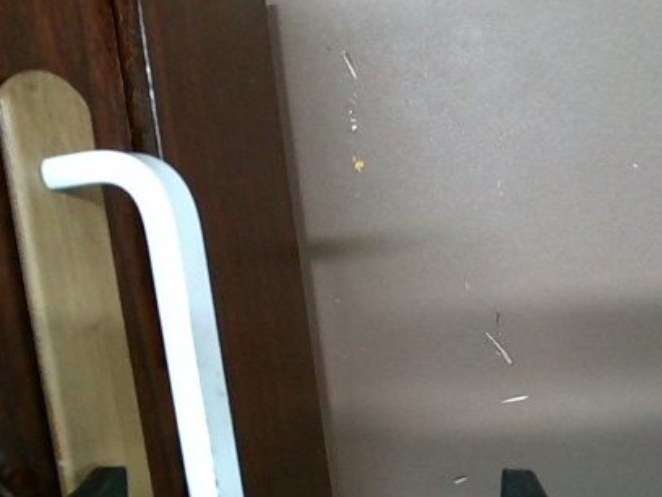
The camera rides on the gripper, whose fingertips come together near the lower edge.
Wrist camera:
1. Current distance from fingertips to the white U-shaped bar handle located at (159,190)? In cm, please.
8.6 centimetres.
